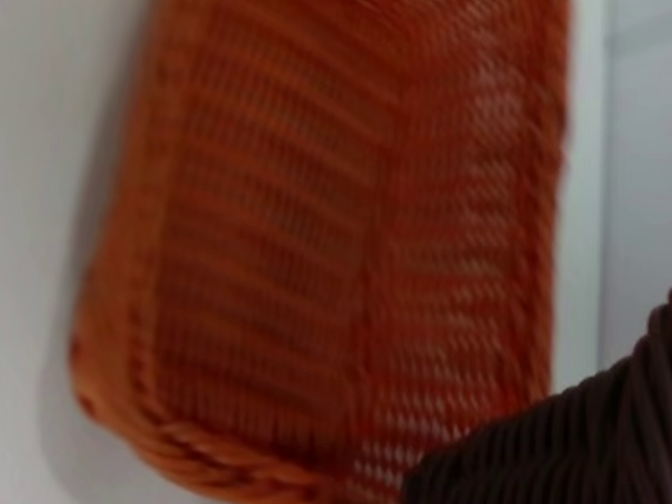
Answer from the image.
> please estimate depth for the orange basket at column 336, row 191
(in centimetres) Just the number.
45.1
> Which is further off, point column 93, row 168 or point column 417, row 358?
point column 417, row 358
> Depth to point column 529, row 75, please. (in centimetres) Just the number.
46.8
